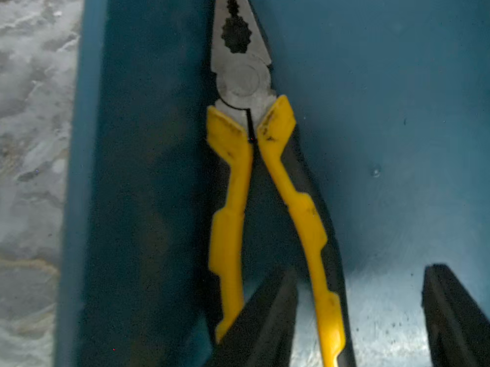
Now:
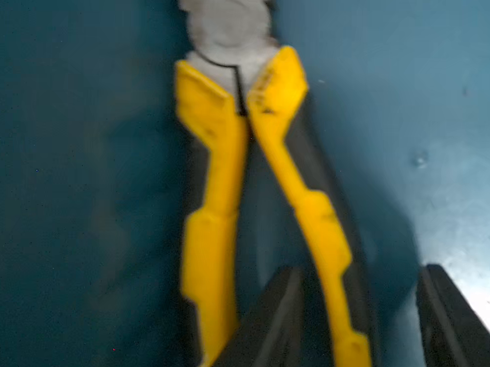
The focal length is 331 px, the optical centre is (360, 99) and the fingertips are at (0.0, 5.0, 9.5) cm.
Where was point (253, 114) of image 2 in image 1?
[260, 141]
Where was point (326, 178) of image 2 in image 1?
[309, 184]
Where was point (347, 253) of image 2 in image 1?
[325, 236]
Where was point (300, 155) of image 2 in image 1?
[291, 168]
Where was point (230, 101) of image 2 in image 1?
[244, 132]
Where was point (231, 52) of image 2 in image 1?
[245, 100]
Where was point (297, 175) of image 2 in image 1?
[289, 182]
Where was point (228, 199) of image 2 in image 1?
[241, 200]
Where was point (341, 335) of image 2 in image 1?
[320, 293]
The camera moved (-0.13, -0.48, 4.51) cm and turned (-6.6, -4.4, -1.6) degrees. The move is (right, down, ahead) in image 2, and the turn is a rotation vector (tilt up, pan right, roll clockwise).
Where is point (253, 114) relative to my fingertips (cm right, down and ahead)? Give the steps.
Same point in image 1: (260, 141)
Lens distortion: small
Corrected for the turn = (260, 141) rotated by (6.6, 4.4, 1.6) degrees = (287, 100)
Shift in x = 287 - 253 = 34 px
Pixels from centre = 287 - 360 = -73 px
Depth = (focal length * move right - pixels from centre * move ahead) / shift = (331 * (-0.13) - (-73) * 4.51) / 34 = (-43.03 - (-329.23)) / 34 = 286.2 / 34 = 8.4 cm
Right of the camera = (x - centre x) * depth / focal length = (253 - 360) * 8.4 / 331 = -2.7 cm
Down from the camera = (y - centre y) * depth / focal length = (114 - 99) * 8.4 / 331 = 0.4 cm
Offset = (right, down, depth) - fingertips = (-2.7, 0.4, 8.4) - (0.0, 5.0, 9.5) = (-2.7, -4.6, -1.1) cm
Between the fingers? no
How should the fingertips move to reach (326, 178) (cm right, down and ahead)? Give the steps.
Same point in image 1: (309, 184)
Lens distortion: small, but non-square pixels can throw off triangulation
Depth by eye ~ 8.7 cm
Right of the camera = (x - centre x) * depth / focal length = (326 - 360) * 8.7 / 331 = -0.9 cm
Down from the camera = (y - centre y) * depth / focal length = (178 - 99) * 8.7 / 331 = 2.1 cm
Offset = (right, down, depth) - fingertips = (-0.9, 2.1, 8.7) - (0.0, 5.0, 9.5) = (-0.9, -2.9, -0.8) cm
Between the fingers? no
